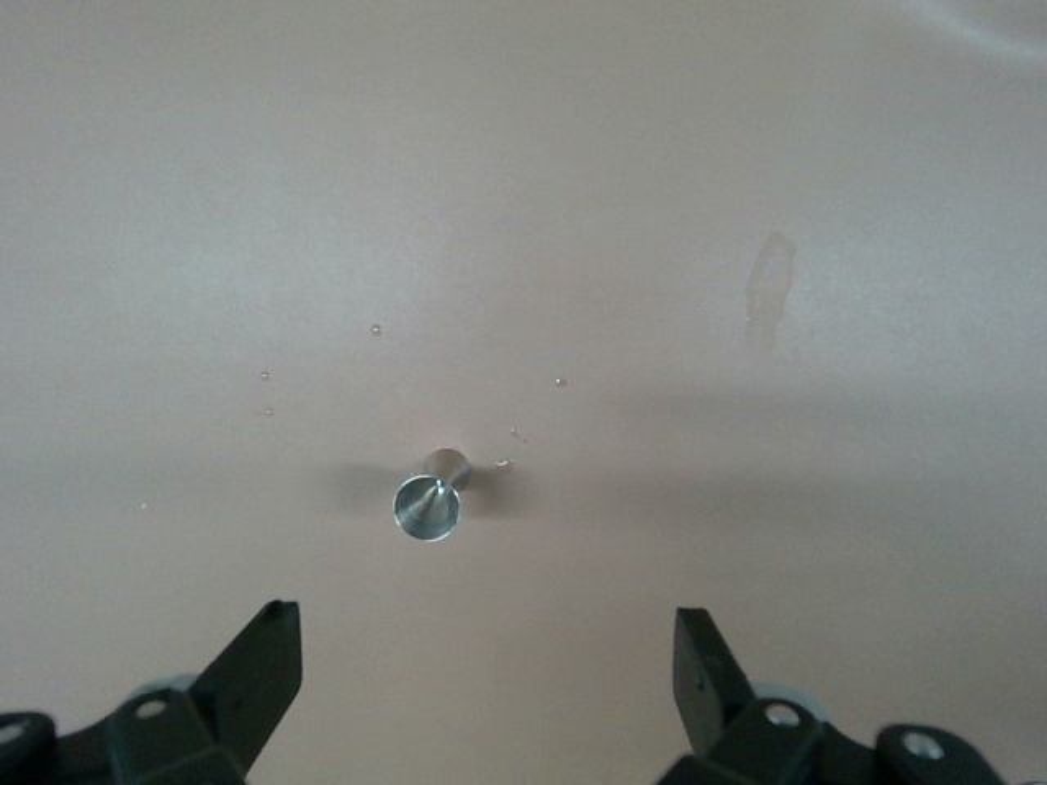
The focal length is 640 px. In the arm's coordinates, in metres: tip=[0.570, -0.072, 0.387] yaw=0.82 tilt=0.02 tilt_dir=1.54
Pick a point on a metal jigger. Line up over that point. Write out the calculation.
Metal jigger: at (427, 506)
Going straight down, the gripper lands at: (510, 436)
Gap right in the image ≈ -0.058 m
Gap up in the image ≈ -0.035 m
Image right, in the arm's axes = (cos(yaw), sin(yaw)) = (cos(0.82), sin(0.82)) = (0.682, 0.731)
Image up, in the arm's axes = (-sin(yaw), cos(yaw)) = (-0.731, 0.682)
Move = gap right × image right + gap up × image up = -0.058 × (0.682, 0.731) + (-0.035) × (-0.731, 0.682) = (-0.014, -0.066) m
Goal = tip + move = (0.570, -0.072) + (-0.014, -0.066) = (0.556, -0.138) m
Length of the move = √((-0.014)² + (-0.066)²) = 0.067 m
Lined up already (within 0.02 m)? 0.067 ≥ 0.02, so no
